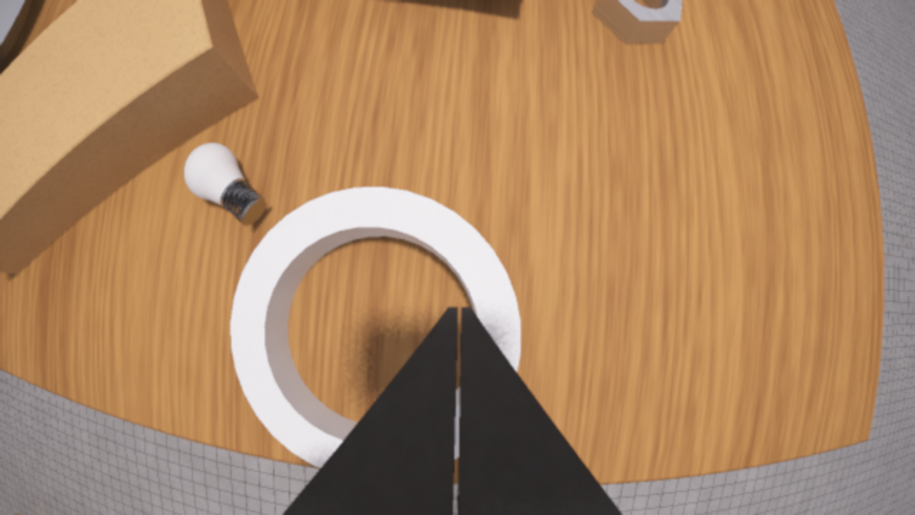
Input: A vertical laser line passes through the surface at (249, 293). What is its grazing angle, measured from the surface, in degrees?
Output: 90
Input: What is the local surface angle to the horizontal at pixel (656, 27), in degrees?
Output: 89
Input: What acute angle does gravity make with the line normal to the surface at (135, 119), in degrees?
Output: 90
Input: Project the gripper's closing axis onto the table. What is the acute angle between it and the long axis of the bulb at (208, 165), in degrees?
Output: 38
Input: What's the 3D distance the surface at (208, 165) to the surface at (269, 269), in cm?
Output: 5.1
